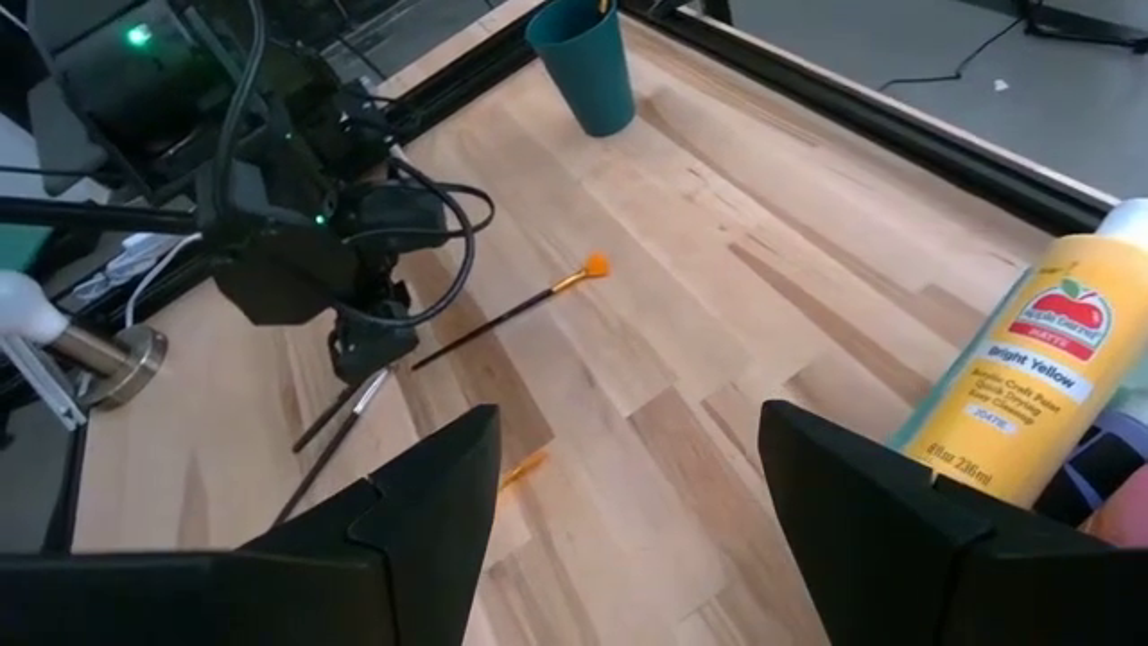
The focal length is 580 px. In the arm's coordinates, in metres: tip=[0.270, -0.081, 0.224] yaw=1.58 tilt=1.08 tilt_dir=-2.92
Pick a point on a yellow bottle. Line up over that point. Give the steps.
Yellow bottle: at (1030, 392)
Where the gripper would land: (791, 644)
Offset right in the picture: about 0.117 m
Offset up in the picture: about 0.068 m
Picture right, in the arm's axes = (cos(yaw), sin(yaw)) = (cos(1.58), sin(1.58)) = (-0.009, 1.000)
Picture up, in the arm's axes = (-sin(yaw), cos(yaw)) = (-1.000, -0.009)
Move = offset right * picture right + offset up * picture up = 0.117 * (-0.009, 1.000) + 0.068 * (-1.000, -0.009) = (-0.069, 0.116) m
Target = tip + move = (0.270, -0.081) + (-0.069, 0.116) = (0.201, 0.035) m
Distance to move = sqrt((-0.069)^2 + 0.116^2) = 0.135 m
Lined up before moving (within 0.02 m)? 0.135 >= 0.02, so no
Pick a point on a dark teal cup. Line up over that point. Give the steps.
Dark teal cup: at (587, 63)
Where the gripper would land: (791, 644)
Offset right in the picture: about -0.064 m
Offset up in the picture: about 0.423 m
Picture right, in the arm's axes = (cos(yaw), sin(yaw)) = (cos(1.58), sin(1.58)) = (-0.009, 1.000)
Picture up, in the arm's axes = (-sin(yaw), cos(yaw)) = (-1.000, -0.009)
Move = offset right * picture right + offset up * picture up = -0.064 * (-0.009, 1.000) + 0.423 * (-1.000, -0.009) = (-0.422, -0.068) m
Target = tip + move = (0.270, -0.081) + (-0.422, -0.068) = (-0.152, -0.149) m
Distance to move = sqrt((-0.422)^2 + (-0.068)^2) = 0.427 m
Lined up before moving (within 0.02 m)? 0.427 >= 0.02, so no
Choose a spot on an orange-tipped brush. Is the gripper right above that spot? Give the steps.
Orange-tipped brush: at (596, 268)
Where the gripper would land: (791, 644)
Offset right in the picture: about -0.091 m
Offset up in the picture: about 0.270 m
Picture right, in the arm's axes = (cos(yaw), sin(yaw)) = (cos(1.58), sin(1.58)) = (-0.009, 1.000)
Picture up, in the arm's axes = (-sin(yaw), cos(yaw)) = (-1.000, -0.009)
Move = offset right * picture right + offset up * picture up = -0.091 * (-0.009, 1.000) + 0.270 * (-1.000, -0.009) = (-0.269, -0.093) m
Target = tip + move = (0.270, -0.081) + (-0.269, -0.093) = (0.001, -0.174) m
Distance to move = sqrt((-0.269)^2 + (-0.093)^2) = 0.285 m
Lined up (within 0.02 m)? 0.285 >= 0.02, so no
